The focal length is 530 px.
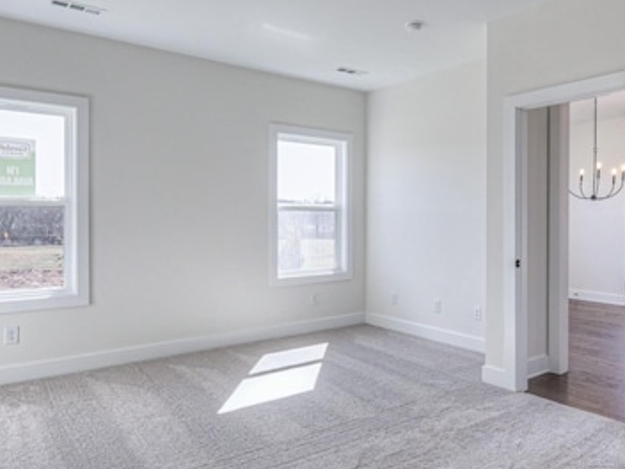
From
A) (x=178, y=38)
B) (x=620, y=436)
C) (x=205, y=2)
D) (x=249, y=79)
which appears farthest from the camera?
(x=249, y=79)

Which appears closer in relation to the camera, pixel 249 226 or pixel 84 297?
pixel 84 297

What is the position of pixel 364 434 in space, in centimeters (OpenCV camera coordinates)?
(32, 117, 306)

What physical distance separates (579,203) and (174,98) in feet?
21.3

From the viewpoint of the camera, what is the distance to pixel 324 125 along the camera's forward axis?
5.81 m

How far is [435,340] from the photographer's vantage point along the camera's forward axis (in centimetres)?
520

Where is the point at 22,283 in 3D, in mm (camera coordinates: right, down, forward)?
(-2267, 387, 4376)

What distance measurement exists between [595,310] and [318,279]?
4125 mm

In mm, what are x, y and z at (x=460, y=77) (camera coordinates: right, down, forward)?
(1441, -1513, 4963)

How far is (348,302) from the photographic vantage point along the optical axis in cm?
607

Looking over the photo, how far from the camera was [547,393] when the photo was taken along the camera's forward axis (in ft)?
12.0

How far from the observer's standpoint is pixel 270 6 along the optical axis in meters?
3.71

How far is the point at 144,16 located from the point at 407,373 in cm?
337

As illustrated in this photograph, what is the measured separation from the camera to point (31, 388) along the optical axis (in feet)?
13.4

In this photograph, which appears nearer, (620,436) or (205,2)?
(620,436)

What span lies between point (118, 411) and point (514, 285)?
2.84 metres

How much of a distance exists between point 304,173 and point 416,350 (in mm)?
2277

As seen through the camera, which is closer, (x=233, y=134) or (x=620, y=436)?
(x=620, y=436)

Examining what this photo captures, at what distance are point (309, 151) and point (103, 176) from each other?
2196mm

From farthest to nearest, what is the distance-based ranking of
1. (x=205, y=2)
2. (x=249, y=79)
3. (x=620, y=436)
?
(x=249, y=79), (x=205, y=2), (x=620, y=436)

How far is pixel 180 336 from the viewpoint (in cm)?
496

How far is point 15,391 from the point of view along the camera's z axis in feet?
13.2

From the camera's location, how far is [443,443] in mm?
2892
